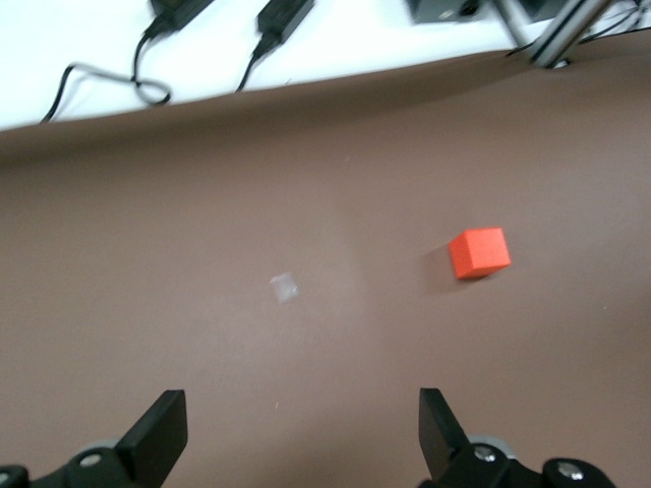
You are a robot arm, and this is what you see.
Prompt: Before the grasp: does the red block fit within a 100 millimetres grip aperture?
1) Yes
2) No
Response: 1)

